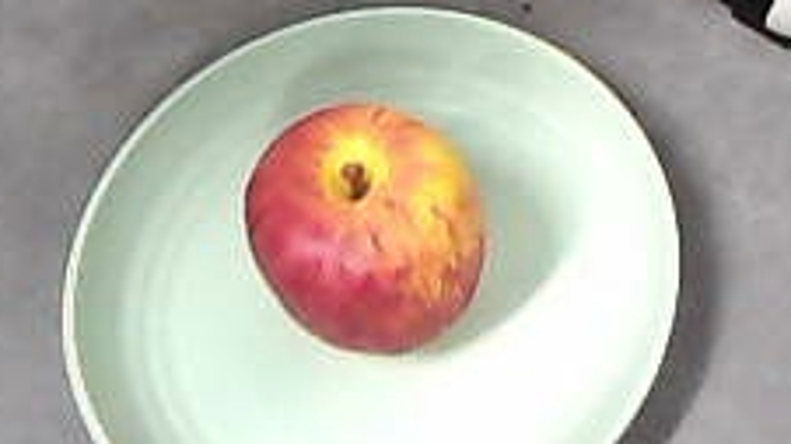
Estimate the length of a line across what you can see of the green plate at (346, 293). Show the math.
Actual span ≈ 19.6 cm
Endpoints: (64, 293), (673, 293)
Span in pixels = 673 − 64 = 609 px
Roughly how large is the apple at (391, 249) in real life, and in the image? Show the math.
Actual span ≈ 7.5 cm
Endpoints: (279, 137), (457, 315)
Span in pixels = √((457 − 279)² + (315 − 137)²) = 252 px
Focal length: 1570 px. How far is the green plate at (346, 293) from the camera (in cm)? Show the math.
Depth = focal length × actual span / span in pixels = 1570 × 19.6 / 609 = 50.5 cm
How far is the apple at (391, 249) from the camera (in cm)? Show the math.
Depth = focal length × actual span / span in pixels = 1570 × 7.5 / 252 = 46.7 cm
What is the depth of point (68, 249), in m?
0.545
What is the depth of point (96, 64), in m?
0.572
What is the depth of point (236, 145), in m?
0.548
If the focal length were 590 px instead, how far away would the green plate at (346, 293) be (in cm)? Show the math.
Depth = focal length × actual span / span in pixels = 590 × 19.6 / 609 = 19.0 cm
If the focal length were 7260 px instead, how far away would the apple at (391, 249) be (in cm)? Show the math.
Depth = focal length × actual span / span in pixels = 7260 × 7.5 / 252 = 216.1 cm
